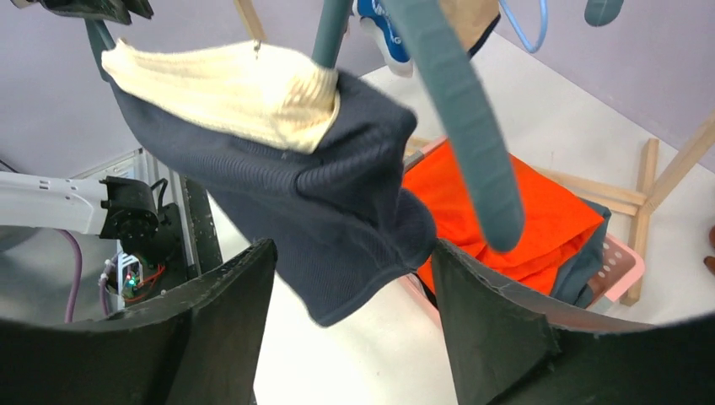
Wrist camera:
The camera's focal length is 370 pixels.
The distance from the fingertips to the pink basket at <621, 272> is 38 cm.
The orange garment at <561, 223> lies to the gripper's right.
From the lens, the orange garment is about 39 cm away.
